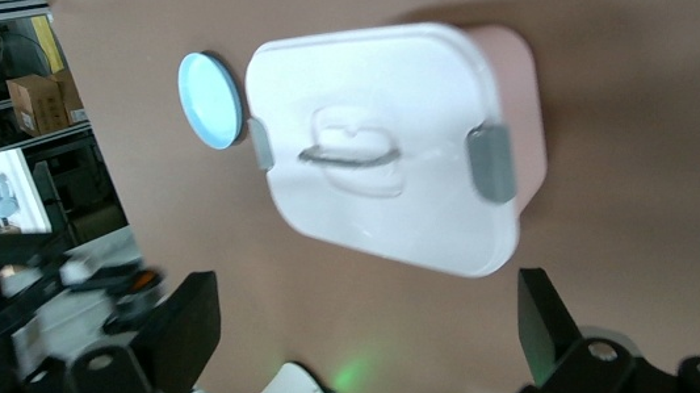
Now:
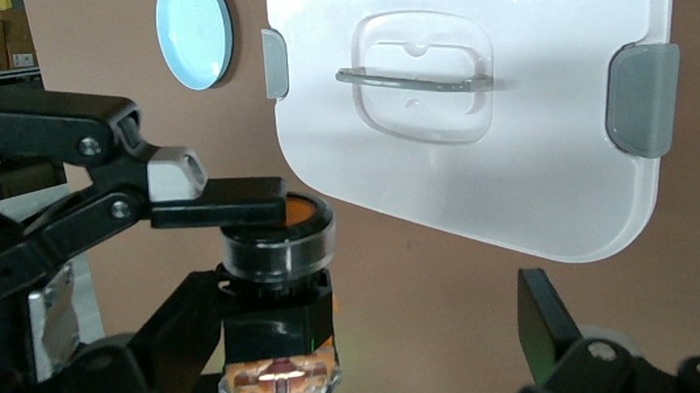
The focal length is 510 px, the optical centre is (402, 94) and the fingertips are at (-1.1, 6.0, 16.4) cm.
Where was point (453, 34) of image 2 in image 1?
[373, 120]
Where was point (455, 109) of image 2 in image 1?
[382, 174]
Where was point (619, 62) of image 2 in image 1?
[469, 141]
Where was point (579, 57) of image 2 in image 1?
[448, 137]
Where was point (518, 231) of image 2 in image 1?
[436, 257]
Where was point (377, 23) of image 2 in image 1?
[324, 112]
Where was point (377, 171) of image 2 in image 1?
[340, 218]
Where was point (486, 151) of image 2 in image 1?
[405, 202]
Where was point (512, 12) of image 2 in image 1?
[404, 106]
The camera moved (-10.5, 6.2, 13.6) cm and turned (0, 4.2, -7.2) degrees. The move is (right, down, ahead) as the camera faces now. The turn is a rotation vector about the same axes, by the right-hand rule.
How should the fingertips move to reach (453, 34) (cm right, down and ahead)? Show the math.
Match in image 1: (373, 120)
Lens distortion: small
With the camera's turn undone = (373, 120) rotated by (0, -4.2, 7.2) degrees = (332, 114)
Shift in x = 332 - 453 = -121 px
Pixels from centre = 332 - 402 = -70 px
Depth = (focal length * move right - pixels from centre * move ahead) / shift = (510 * (-10.5) - (-70) * 13.6) / (-121) = (-5355 - (-952)) / (-121) = -4403 / (-121) = 36.4 cm
Right of the camera = (x - centre x) * depth / focal length = (453 - 402) * 36.4 / 510 = 3.6 cm
Down from the camera = (y - centre y) * depth / focal length = (34 - 94) * 36.4 / 510 = -4.3 cm
Offset = (right, down, depth) - fingertips = (3.6, -4.3, 36.4) - (-1.1, 6.0, 16.4) = (4.7, -10.3, 20.0) cm
Between the fingers? no
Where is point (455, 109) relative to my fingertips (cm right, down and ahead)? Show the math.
Match in image 1: (382, 174)
Lens distortion: small
With the camera's turn undone = (382, 174) rotated by (0, -4.2, 7.2) degrees = (335, 169)
Shift in x = 335 - 455 = -120 px
Pixels from centre = 335 - 402 = -67 px
Depth = (focal length * move right - pixels from centre * move ahead) / shift = (510 * (-10.5) - (-67) * 13.6) / (-120) = (-5355 - (-911.2)) / (-120) = -4443.8 / (-120) = 37.0 cm
Right of the camera = (x - centre x) * depth / focal length = (455 - 402) * 37.0 / 510 = 3.8 cm
Down from the camera = (y - centre y) * depth / focal length = (109 - 94) * 37.0 / 510 = 1.1 cm
Offset = (right, down, depth) - fingertips = (3.8, 1.1, 37.0) - (-1.1, 6.0, 16.4) = (4.9, -4.9, 20.6) cm
Between the fingers? no
